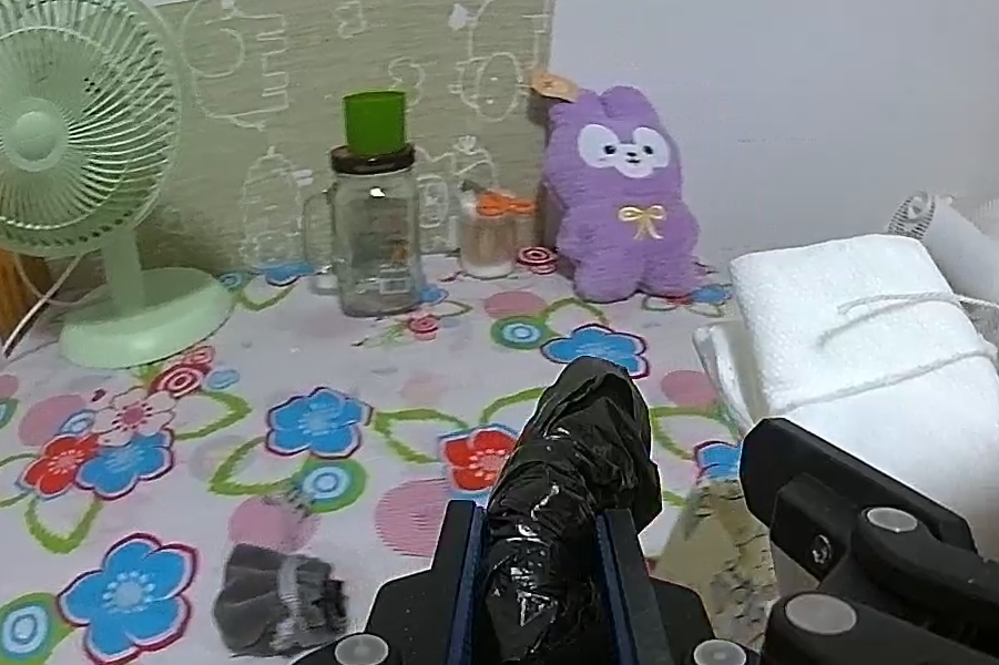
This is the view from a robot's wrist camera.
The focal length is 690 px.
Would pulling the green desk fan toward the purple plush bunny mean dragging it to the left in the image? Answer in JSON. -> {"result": "no"}
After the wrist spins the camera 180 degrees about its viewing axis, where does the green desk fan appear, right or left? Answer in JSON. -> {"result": "right"}
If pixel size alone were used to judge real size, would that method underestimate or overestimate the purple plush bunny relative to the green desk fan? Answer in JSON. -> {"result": "underestimate"}
